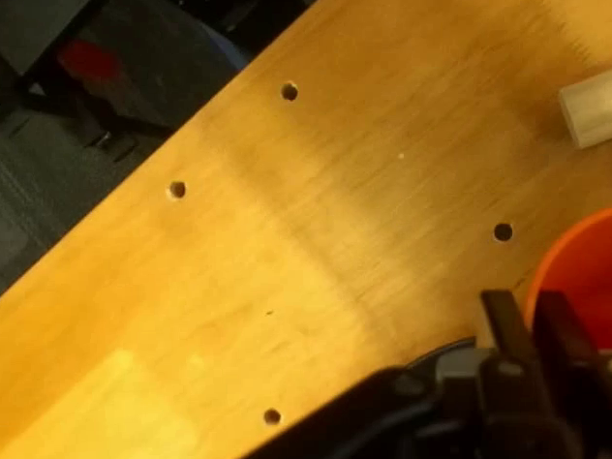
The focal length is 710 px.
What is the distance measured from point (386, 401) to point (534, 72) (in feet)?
0.892

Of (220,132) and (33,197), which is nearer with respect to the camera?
(220,132)

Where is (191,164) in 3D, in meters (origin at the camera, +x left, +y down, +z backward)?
(0.060, -0.035, -0.395)

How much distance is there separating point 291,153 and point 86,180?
3.317 feet

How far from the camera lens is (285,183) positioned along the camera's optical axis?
1.250 ft

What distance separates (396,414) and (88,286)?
0.335 metres

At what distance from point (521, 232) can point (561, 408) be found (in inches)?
8.97

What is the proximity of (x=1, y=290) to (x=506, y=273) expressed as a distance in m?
1.216

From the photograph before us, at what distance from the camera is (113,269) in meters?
0.411

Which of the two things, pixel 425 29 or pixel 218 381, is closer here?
pixel 425 29

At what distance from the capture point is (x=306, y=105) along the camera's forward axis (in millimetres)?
376

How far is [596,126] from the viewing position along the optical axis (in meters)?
0.311

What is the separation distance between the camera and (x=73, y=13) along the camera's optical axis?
0.423 metres

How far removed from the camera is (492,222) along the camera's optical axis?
1.154 feet

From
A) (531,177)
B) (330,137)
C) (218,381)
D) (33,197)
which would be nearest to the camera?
(531,177)

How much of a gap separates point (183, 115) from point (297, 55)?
914 mm

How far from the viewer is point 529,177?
0.346 m

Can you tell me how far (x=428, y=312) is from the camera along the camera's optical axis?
36.3 cm

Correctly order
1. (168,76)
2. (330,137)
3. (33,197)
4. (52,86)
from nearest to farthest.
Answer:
(330,137), (52,86), (168,76), (33,197)

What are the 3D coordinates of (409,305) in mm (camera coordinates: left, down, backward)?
(-54, 40, -365)

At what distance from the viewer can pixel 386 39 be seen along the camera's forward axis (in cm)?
36.2

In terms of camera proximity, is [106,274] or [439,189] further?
[106,274]

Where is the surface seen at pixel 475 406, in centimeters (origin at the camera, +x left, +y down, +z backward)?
(-2.9, 3.1, -11.9)
